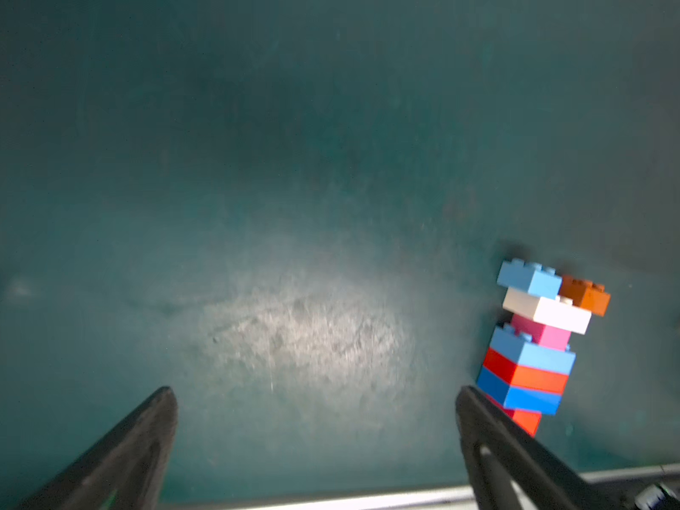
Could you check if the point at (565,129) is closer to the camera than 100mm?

no

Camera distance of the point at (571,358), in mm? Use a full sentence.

The estimated depth of the point at (571,358) from the camera is 275mm.

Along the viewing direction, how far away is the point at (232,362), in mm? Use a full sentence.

The camera's distance to the point at (232,362) comes out to 213mm.

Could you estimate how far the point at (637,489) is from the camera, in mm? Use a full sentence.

The camera is separated from the point at (637,489) by 380mm.

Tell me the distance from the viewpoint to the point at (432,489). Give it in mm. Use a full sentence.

In camera coordinates, the point at (432,489) has a depth of 291mm.

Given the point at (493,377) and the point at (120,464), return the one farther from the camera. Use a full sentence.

Of the point at (493,377) and the point at (120,464), the one sitting further away is the point at (493,377).

